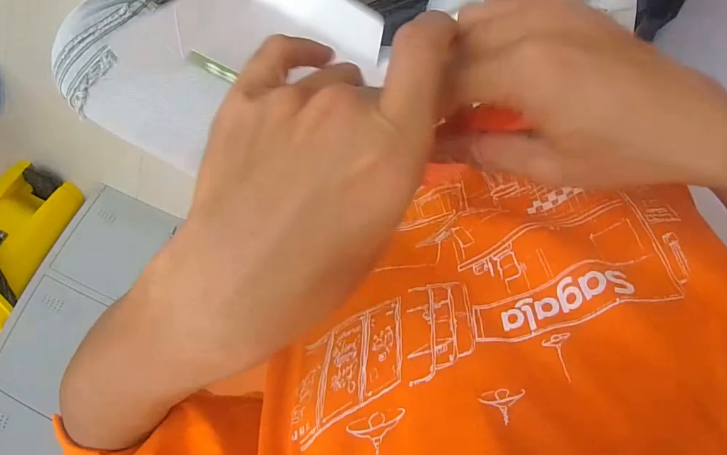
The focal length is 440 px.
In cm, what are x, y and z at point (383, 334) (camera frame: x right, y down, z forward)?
(1.1, 6.0, 24.2)

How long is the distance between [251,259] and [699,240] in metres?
0.226

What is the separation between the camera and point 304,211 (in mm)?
142

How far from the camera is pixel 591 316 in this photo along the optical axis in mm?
189

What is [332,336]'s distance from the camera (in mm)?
262

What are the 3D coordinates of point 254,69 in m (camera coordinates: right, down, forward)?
(-0.044, -0.062, 0.163)

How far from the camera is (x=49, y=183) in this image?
116.6 cm

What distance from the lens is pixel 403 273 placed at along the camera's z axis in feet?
0.929

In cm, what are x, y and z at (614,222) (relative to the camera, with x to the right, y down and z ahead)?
(14.5, 0.0, 22.4)

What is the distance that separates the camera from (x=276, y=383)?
0.266 metres

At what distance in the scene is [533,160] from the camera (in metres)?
0.176

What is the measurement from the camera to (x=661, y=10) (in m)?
0.768

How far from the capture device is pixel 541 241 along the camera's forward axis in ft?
0.777
